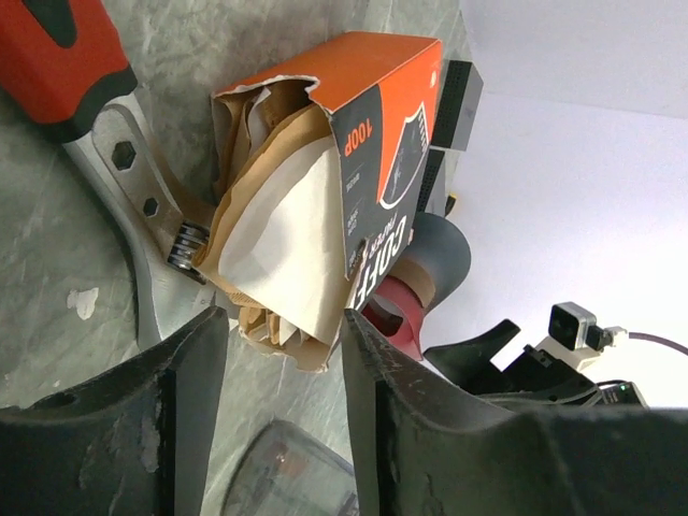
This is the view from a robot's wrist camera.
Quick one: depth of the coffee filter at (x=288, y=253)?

About 6.5 inches

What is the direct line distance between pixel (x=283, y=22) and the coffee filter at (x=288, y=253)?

About 4.4 inches

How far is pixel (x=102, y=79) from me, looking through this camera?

About 4.3 inches

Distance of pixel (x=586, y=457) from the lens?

About 1.3 inches

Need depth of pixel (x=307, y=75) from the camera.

About 6.5 inches

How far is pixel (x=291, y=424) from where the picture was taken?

About 13.4 inches

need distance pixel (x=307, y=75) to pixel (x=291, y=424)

About 10.2 inches

